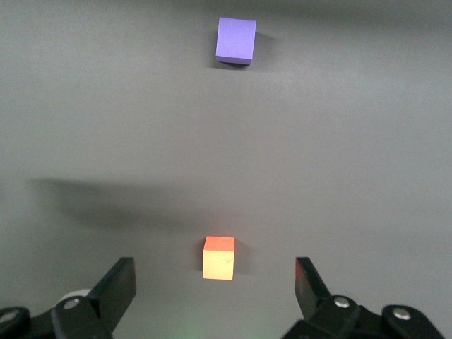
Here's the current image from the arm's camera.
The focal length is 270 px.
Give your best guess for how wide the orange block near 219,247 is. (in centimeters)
Approximately 5.8 centimeters.
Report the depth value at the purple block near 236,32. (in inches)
The purple block near 236,32 sits about 17.7 inches away.
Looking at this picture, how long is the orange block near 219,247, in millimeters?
around 83 millimeters
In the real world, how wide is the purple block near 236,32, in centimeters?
I'd put it at 6.0 centimeters.
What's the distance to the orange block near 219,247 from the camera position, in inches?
The depth is 21.4 inches.
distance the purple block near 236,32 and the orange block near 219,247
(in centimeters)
Around 39.5 centimeters.
